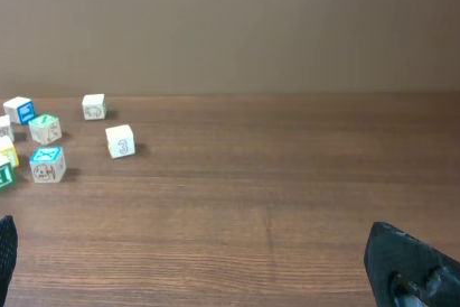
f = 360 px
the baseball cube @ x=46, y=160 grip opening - 3.8 cm
